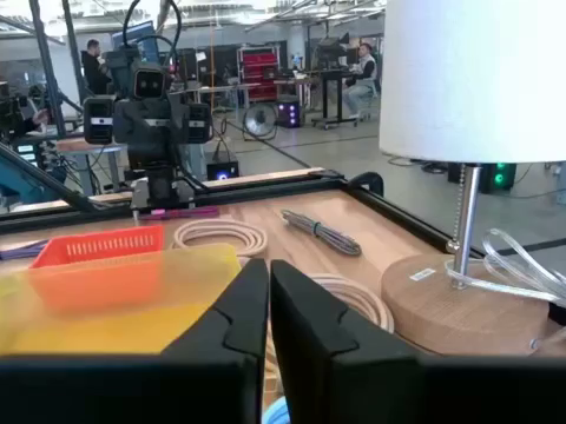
If the robot picked up the orange bin at 77,289, it would carry it to the white lamp at 499,75 by moving it to the right in the frame.
Considering only the image's vertical axis, the way the orange bin at 77,289 lies from the white lamp at 499,75 is down.
Pushing the orange bin at 77,289 to the white lamp at 499,75 moves it, in depth from the camera, closer
